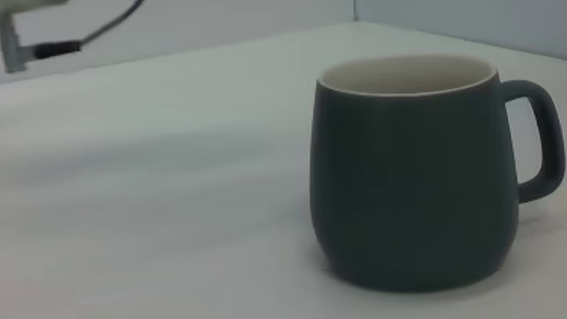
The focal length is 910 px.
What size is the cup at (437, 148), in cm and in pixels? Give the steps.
Real size ≈ 11.3 cm
Edge pixels: (437, 55), (437, 291)
Size in pixels = 291 - 55 = 236 px
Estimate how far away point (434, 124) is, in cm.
38.0
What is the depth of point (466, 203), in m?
0.386
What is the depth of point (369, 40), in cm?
95.6
